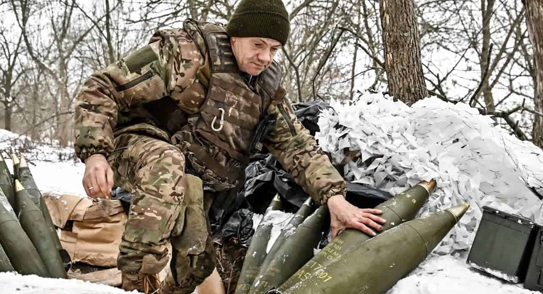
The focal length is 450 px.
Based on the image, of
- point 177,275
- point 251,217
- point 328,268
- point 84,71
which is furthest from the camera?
point 84,71

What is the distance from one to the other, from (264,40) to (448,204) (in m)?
1.36

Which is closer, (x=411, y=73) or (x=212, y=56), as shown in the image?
(x=212, y=56)

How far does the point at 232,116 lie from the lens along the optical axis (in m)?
2.48

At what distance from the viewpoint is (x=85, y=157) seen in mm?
2007

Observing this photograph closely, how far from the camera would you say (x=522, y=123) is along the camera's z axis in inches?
370

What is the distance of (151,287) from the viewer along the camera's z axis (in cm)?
208

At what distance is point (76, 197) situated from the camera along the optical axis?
3.48m

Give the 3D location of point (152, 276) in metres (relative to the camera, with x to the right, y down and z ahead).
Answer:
(-0.55, 0.60, 2.09)

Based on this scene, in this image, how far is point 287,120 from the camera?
8.71 feet

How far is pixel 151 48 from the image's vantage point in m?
2.30

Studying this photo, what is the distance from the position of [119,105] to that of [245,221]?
55.9 inches

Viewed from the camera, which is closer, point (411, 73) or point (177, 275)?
point (177, 275)

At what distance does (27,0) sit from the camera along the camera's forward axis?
14.7m

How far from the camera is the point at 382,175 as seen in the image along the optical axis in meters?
2.79

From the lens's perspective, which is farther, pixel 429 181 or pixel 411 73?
pixel 411 73

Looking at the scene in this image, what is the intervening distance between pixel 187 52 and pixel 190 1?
6884 mm

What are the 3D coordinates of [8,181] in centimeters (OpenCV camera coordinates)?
(-178, 23, 300)

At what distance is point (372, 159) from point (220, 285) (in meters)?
1.24

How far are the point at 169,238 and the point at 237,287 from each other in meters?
0.53

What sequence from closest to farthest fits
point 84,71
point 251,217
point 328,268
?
point 328,268, point 251,217, point 84,71

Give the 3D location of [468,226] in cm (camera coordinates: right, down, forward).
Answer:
(106, 43, 249)

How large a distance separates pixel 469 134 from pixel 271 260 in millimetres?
1400
